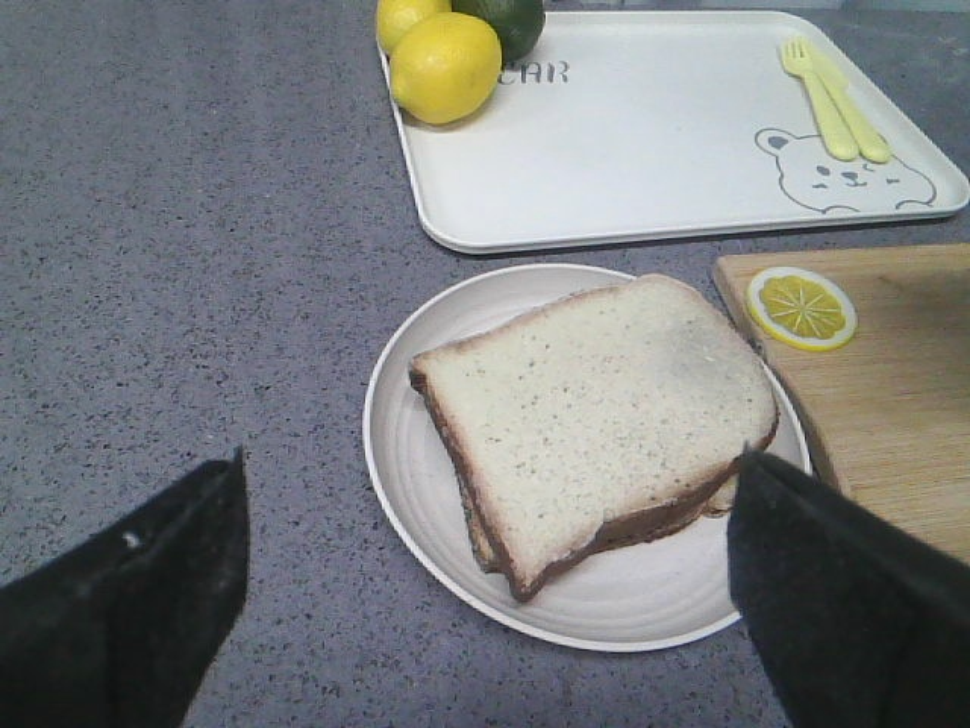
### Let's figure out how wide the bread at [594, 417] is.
Something like 14.3 cm.

